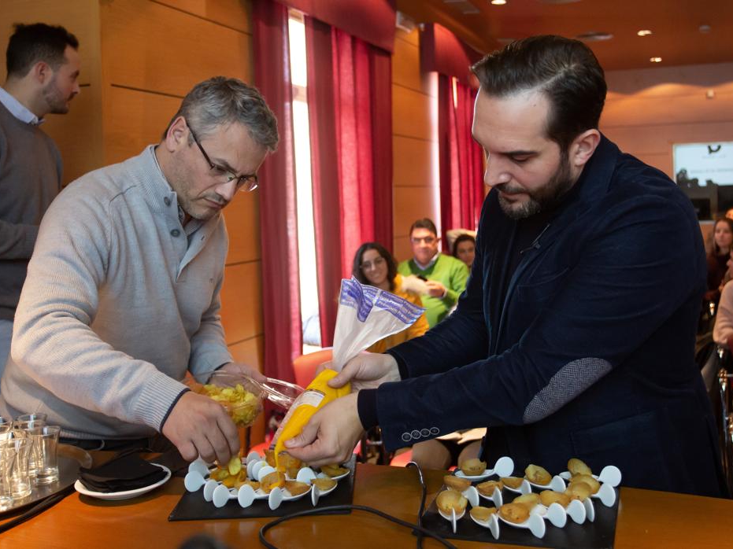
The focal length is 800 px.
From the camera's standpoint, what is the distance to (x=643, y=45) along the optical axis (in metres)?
10.0

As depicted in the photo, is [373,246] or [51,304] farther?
[373,246]

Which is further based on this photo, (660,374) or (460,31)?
(460,31)

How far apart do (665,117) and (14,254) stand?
37.8 feet

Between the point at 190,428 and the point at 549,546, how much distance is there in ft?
2.10

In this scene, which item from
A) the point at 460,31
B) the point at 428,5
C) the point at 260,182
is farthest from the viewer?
the point at 460,31

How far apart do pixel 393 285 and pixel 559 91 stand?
11.6ft

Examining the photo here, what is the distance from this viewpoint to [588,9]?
7.79m

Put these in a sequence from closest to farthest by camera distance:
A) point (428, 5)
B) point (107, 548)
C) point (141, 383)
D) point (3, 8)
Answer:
point (107, 548) < point (141, 383) < point (3, 8) < point (428, 5)

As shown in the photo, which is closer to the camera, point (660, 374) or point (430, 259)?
point (660, 374)

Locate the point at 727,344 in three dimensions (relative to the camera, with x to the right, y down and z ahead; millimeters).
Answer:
(1814, 350, 3897)

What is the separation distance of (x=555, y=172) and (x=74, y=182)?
1045 mm

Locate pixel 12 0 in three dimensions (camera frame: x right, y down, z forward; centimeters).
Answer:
(-140, -109, 326)

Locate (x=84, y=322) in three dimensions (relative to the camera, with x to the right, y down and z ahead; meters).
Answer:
(-0.55, 0.09, 1.59)

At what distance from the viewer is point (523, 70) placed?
1.38 meters

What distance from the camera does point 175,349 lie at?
6.21 feet

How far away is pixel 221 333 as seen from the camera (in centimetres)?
212

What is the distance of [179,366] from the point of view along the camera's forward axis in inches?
76.2

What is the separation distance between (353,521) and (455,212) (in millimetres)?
7323

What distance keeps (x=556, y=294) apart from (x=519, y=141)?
30 cm

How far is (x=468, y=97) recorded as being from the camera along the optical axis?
29.6ft

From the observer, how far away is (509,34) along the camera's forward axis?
29.6ft

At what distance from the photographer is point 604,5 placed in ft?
25.1
